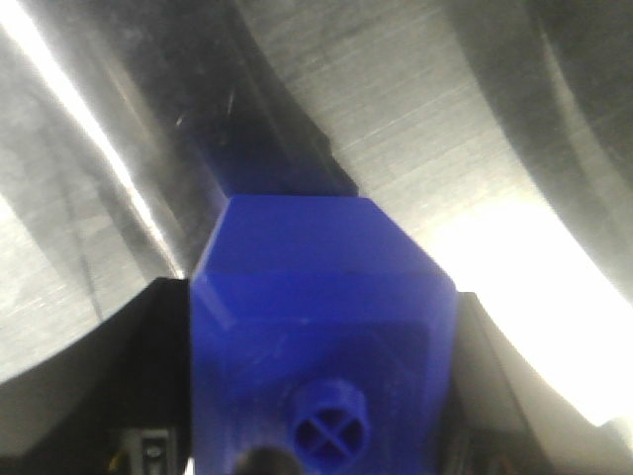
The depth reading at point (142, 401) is 81 millimetres.
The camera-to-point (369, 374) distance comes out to 78 millimetres.
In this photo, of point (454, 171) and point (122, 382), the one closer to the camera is point (122, 382).
